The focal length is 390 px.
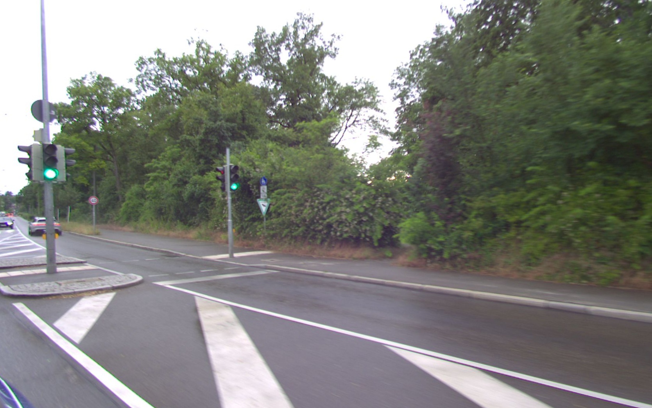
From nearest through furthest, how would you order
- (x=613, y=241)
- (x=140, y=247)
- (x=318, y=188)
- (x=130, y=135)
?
(x=613, y=241)
(x=318, y=188)
(x=140, y=247)
(x=130, y=135)

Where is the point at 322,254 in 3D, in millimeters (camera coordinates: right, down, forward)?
(-128, 1784, 14027)

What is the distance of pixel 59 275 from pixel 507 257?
37.0ft

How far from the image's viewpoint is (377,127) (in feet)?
194

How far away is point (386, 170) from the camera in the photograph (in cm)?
1539

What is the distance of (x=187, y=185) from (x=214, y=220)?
12.7 feet

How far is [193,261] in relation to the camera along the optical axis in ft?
43.0

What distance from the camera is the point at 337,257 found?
1354cm

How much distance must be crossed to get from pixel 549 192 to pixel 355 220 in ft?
19.6

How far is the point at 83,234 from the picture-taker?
29.5 meters

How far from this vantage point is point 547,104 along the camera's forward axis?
28.5 feet

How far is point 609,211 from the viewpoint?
828cm

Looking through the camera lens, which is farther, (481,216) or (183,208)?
(183,208)

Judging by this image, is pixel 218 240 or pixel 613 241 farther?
pixel 218 240

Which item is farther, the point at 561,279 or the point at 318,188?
the point at 318,188

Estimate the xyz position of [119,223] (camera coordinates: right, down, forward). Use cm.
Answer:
(-2189, 205, 4127)

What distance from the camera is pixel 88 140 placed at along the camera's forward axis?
48.2 metres

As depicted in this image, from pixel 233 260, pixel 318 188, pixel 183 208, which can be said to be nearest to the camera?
pixel 233 260

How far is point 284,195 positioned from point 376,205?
481cm

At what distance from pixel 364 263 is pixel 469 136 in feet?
15.0

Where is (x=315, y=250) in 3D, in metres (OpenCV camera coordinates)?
(-0.41, 1.73, 14.88)

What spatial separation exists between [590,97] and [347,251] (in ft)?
27.4

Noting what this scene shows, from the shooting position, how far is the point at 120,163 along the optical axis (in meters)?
57.3
